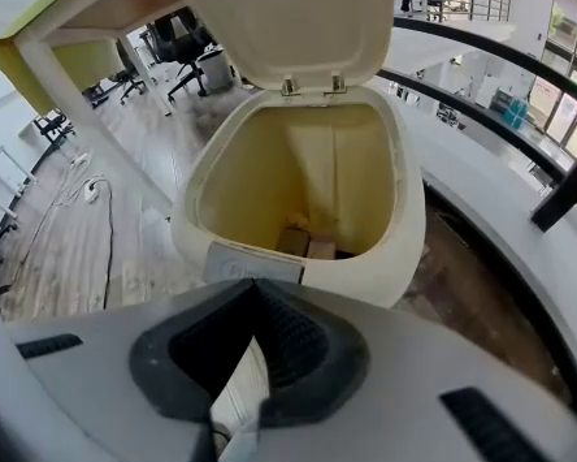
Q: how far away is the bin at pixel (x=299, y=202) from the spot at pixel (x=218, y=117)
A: about 36.0 inches
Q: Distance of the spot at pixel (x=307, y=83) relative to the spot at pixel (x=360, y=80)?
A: about 2.9 inches
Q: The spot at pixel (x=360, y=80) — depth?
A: about 8.0 inches
